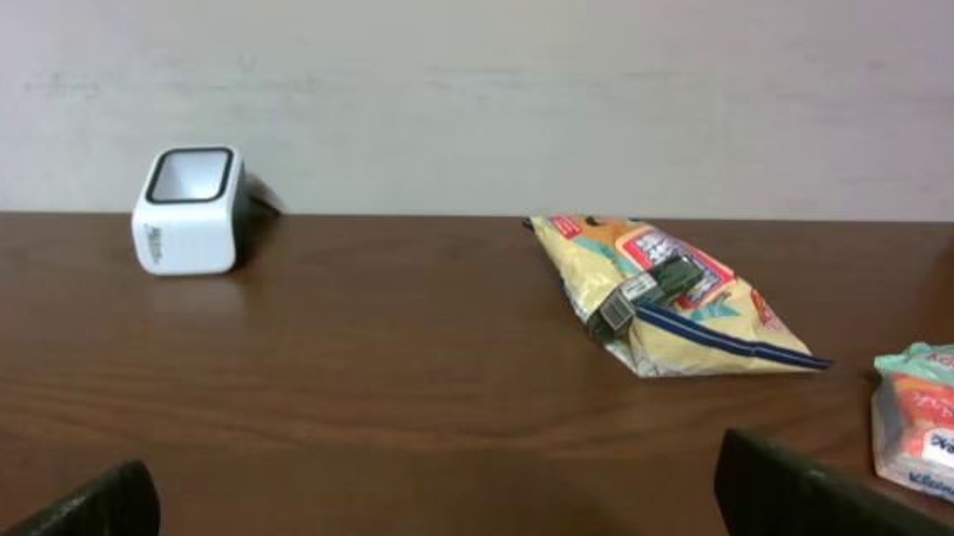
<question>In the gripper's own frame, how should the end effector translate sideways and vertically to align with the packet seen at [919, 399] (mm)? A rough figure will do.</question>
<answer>279 mm right, 110 mm down</answer>
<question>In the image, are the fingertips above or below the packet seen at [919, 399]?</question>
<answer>below</answer>
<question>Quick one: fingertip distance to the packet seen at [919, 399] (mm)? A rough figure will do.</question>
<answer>352 mm</answer>
